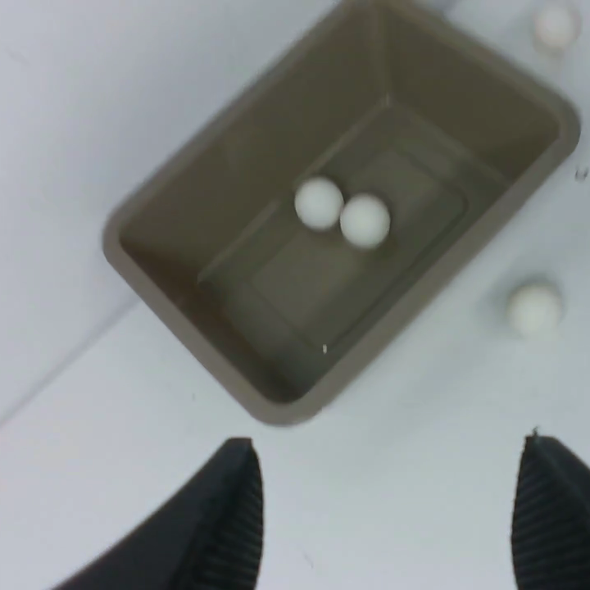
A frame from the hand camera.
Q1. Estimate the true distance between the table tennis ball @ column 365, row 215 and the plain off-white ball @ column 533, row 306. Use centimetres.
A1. 14.8 centimetres.

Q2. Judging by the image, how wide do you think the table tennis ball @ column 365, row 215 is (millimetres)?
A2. 40 millimetres.

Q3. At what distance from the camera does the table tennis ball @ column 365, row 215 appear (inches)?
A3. 22.6 inches.

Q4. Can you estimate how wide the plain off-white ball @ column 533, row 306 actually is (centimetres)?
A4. 4.0 centimetres.

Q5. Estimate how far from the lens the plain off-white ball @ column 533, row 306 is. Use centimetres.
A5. 51.9 centimetres.

